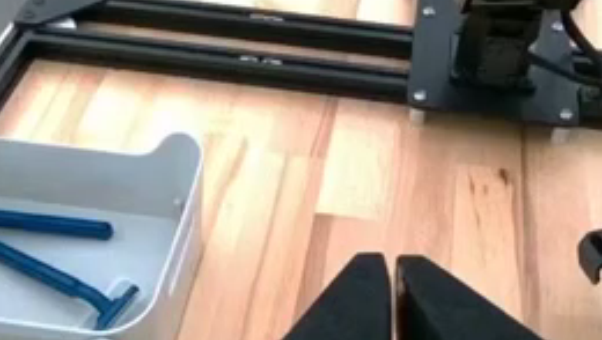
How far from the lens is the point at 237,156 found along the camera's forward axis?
0.538m

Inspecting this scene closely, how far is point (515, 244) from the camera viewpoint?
1.595ft

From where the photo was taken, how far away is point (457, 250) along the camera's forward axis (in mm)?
481

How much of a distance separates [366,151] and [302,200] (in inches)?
2.58

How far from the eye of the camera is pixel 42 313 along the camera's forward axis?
17.46 inches

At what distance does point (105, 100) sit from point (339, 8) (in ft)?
0.714

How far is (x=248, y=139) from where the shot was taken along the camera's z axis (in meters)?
0.549

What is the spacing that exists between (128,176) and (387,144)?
0.189 m

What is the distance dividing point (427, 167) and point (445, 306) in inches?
17.76

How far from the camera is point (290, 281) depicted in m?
0.465

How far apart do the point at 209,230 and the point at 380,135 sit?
14.8 centimetres

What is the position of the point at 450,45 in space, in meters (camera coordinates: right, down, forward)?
(0.118, -0.098, 0.587)

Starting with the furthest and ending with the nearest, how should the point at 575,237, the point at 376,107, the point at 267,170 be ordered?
1. the point at 376,107
2. the point at 267,170
3. the point at 575,237

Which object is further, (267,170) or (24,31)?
(24,31)

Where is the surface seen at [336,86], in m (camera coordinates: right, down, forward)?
(0.028, -0.064, 0.578)

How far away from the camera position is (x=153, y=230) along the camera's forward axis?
1.578 ft

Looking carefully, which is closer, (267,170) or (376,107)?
(267,170)

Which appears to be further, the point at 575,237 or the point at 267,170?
the point at 267,170

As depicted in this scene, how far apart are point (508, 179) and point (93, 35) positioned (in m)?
0.339

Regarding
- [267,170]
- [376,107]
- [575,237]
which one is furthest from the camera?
[376,107]

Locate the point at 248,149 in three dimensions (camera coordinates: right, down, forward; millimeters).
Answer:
(-37, -15, 542)

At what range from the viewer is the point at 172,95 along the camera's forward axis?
1.898 feet

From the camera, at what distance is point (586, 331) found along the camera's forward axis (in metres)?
0.442
